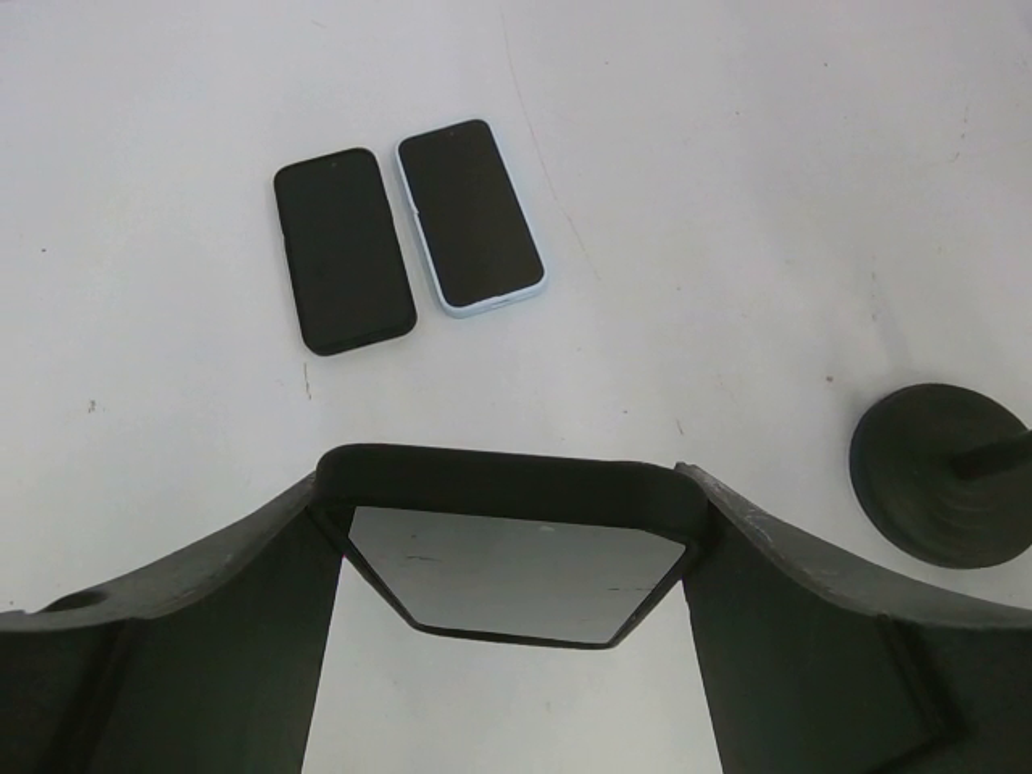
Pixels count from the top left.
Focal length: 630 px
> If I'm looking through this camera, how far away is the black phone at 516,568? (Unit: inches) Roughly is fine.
I'd say 5in.
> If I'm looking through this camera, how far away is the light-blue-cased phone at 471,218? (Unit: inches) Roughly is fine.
I'd say 17in.
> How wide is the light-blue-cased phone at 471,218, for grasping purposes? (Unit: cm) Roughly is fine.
I'd estimate 7cm.
